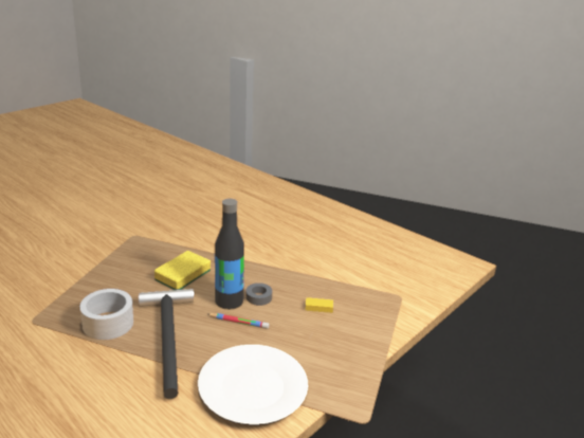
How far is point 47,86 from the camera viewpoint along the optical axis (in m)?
2.341

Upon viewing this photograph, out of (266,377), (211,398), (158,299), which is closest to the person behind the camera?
(211,398)

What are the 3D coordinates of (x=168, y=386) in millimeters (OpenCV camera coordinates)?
(-203, 275, 961)

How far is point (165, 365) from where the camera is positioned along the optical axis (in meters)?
1.007

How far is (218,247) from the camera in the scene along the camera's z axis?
113.8 centimetres

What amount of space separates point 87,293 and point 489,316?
70.35 inches

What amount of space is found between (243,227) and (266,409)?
628 mm

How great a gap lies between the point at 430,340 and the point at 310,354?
4.411 feet

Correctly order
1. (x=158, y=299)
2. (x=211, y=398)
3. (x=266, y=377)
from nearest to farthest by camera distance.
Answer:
1. (x=211, y=398)
2. (x=266, y=377)
3. (x=158, y=299)

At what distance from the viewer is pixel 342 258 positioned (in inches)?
55.19

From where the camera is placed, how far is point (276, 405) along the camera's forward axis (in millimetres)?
964

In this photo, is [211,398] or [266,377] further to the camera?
[266,377]

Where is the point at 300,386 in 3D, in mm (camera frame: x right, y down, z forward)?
(14, 282, 1000)

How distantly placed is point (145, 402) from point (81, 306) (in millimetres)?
248

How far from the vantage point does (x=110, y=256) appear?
1.348 metres

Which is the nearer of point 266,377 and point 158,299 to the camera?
point 266,377

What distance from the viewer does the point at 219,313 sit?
3.822ft

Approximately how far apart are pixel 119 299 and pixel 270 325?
0.305 meters

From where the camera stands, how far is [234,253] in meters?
1.137

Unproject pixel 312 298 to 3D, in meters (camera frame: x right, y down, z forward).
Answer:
(0.042, 0.165, 1.222)

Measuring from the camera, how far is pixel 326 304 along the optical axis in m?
1.209

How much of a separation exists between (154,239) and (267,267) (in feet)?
0.981
